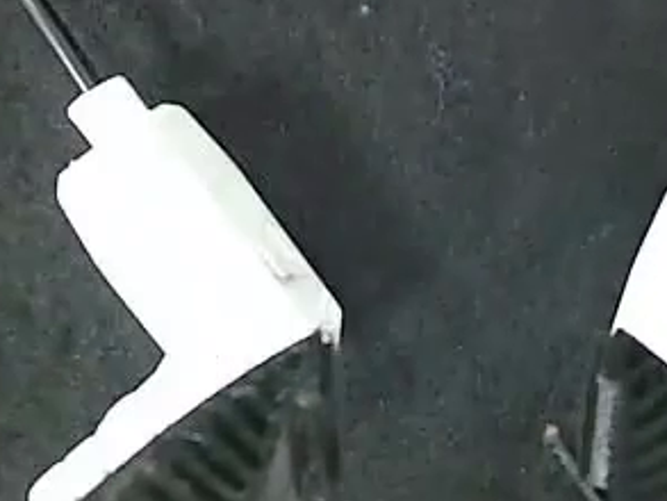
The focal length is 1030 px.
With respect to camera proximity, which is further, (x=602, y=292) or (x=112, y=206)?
(x=602, y=292)

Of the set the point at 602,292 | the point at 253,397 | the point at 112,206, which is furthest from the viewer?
the point at 602,292

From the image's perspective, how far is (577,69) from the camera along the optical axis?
6.66 inches

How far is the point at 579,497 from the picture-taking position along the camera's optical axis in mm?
192

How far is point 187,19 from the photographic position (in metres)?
0.173

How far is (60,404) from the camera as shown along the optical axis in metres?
0.195

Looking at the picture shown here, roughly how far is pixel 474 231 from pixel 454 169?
0.038 ft

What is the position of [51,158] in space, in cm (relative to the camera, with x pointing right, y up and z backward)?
(-4.8, 1.6, -18.2)

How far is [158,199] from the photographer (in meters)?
0.157

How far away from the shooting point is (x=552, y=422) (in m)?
0.188

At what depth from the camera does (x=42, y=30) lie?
174mm

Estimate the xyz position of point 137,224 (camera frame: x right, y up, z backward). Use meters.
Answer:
(-0.029, 0.004, -0.158)

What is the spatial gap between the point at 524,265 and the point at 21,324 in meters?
0.090

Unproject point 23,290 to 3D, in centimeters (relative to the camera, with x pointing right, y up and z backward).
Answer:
(-5.4, -0.7, -18.9)

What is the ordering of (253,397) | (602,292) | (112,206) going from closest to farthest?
(253,397) → (112,206) → (602,292)

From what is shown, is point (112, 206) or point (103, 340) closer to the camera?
point (112, 206)

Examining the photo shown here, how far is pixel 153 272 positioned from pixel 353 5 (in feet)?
0.178

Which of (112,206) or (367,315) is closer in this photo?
(112,206)

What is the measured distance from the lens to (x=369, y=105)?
174mm

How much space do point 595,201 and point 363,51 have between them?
0.047m

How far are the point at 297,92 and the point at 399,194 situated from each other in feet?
0.081

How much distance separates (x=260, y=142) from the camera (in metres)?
0.178
